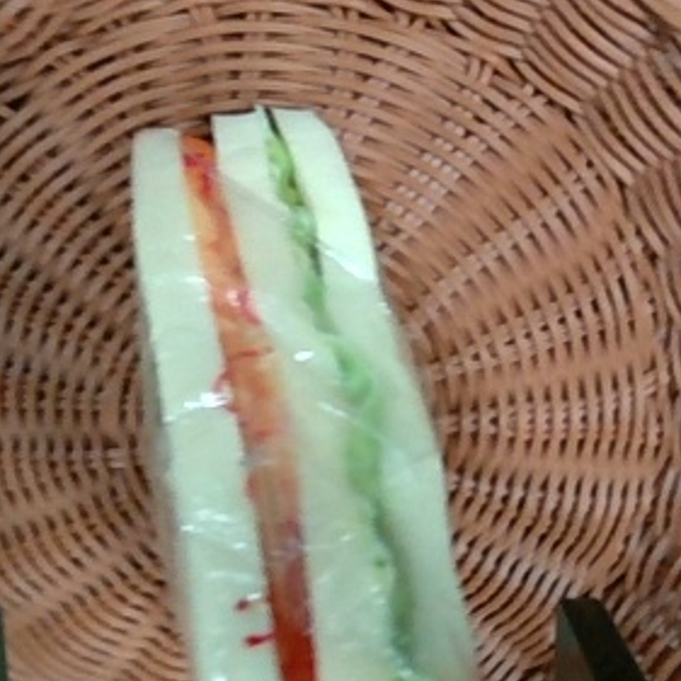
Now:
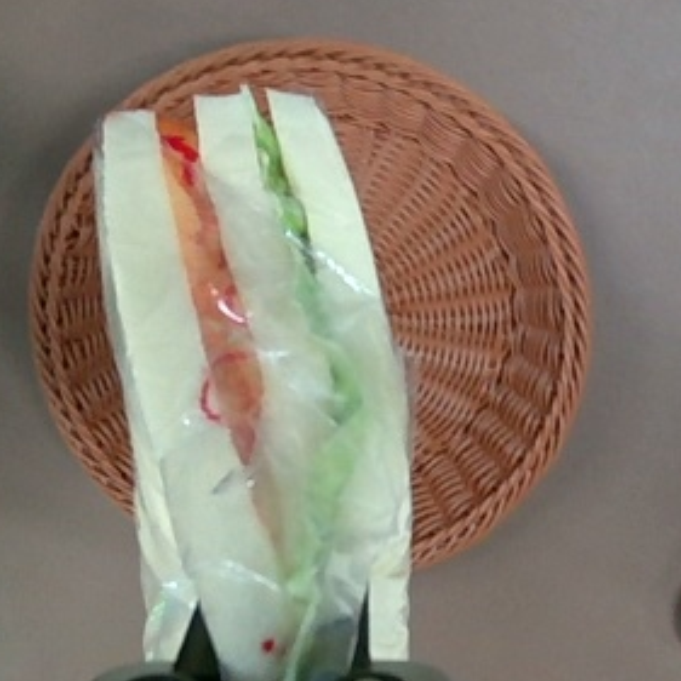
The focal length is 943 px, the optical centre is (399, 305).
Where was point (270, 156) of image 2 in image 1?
moved
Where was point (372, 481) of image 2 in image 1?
moved
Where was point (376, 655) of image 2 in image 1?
on the gripper
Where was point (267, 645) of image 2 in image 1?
moved
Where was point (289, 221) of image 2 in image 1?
moved
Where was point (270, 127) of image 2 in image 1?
moved
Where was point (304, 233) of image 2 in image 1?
moved
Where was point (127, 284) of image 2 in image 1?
moved
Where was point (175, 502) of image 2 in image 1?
moved
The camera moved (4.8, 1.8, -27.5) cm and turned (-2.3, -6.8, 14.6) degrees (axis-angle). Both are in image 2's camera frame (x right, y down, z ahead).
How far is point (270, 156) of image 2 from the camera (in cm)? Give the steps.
Same point in image 1: it moved, so can't triangulate
Depth ~ 18.3 cm
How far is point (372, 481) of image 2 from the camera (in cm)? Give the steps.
Same point in image 1: it moved, so can't triangulate
Depth ~ 14.8 cm
